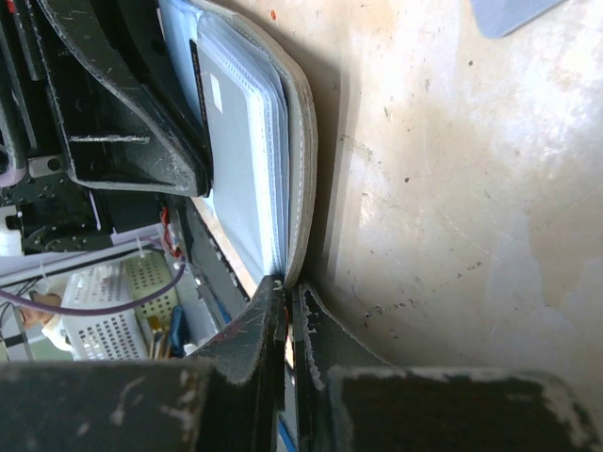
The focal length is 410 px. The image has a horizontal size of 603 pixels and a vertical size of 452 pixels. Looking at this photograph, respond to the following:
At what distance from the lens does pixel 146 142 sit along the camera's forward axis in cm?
17.1

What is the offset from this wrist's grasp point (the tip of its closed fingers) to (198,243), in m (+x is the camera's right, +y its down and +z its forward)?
(-0.089, -0.006, 0.220)

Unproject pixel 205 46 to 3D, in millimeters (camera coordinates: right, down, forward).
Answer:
(-33, -62, 140)

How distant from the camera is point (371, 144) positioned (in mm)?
89

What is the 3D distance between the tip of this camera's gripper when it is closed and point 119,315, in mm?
700

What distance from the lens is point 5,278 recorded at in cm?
71.2

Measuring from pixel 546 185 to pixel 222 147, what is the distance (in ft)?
0.395

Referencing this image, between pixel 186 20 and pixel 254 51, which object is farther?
pixel 186 20

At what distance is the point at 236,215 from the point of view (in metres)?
0.162

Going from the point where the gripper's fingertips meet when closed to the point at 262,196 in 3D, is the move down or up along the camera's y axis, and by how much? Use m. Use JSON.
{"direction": "up", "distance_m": 0.031}

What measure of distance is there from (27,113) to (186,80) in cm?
8.0

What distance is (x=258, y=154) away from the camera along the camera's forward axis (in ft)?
0.398

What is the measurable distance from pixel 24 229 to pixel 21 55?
0.231 metres

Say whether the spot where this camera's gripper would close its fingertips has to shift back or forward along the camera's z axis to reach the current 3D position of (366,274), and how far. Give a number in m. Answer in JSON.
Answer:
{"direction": "back", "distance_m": 0.041}

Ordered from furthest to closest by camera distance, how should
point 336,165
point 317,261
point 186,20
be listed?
point 186,20 > point 317,261 > point 336,165

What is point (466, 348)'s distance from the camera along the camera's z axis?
7.9cm

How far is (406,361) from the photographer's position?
101 mm

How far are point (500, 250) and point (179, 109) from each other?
148 mm

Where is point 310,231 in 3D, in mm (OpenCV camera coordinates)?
(3, 2, 132)

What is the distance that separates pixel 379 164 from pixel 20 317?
2.815ft

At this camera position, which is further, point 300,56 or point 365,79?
point 300,56

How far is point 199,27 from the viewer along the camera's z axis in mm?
142

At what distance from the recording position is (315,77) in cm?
10.3

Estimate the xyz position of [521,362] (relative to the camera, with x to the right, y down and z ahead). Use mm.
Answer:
(36, 23, 67)

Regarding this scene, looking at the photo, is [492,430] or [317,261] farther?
[317,261]

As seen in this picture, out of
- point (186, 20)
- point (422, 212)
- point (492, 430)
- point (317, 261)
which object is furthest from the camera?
point (186, 20)
